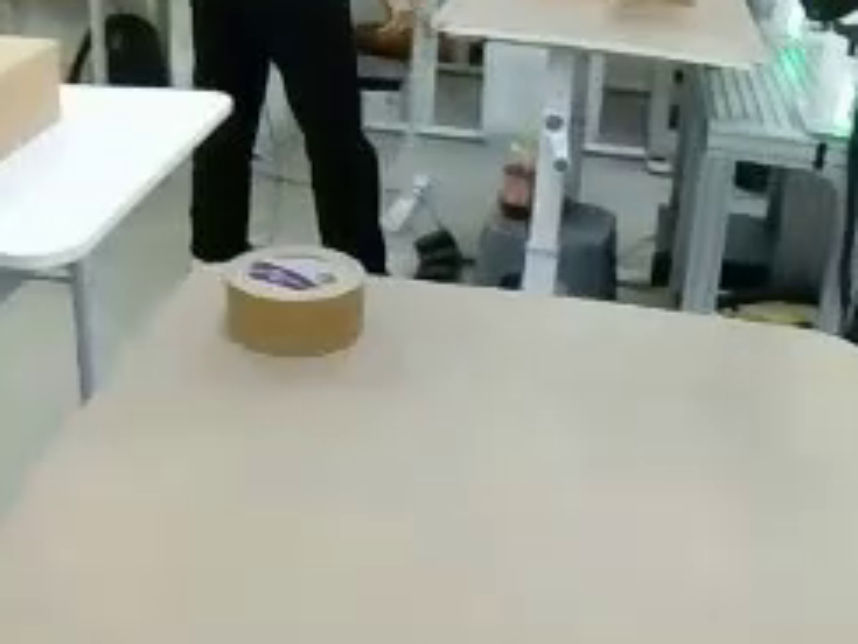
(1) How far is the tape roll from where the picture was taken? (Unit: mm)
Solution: 958 mm
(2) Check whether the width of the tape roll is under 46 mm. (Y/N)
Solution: N
